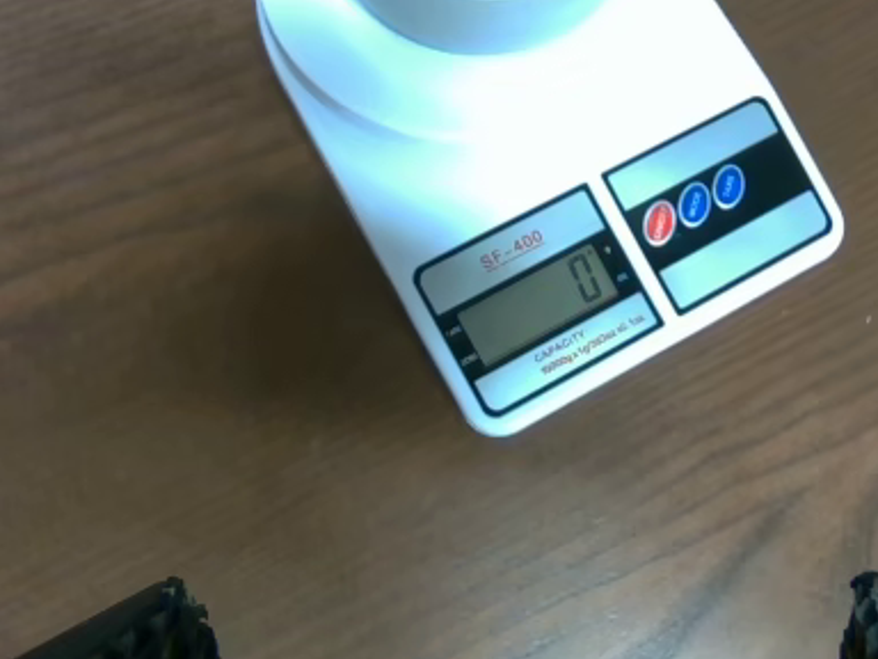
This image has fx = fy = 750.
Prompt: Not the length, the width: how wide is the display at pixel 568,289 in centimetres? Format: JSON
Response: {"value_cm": 2.0}

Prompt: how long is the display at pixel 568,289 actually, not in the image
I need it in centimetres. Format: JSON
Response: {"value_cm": 5.2}

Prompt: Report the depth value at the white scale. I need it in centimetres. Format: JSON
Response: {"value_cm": 25.2}

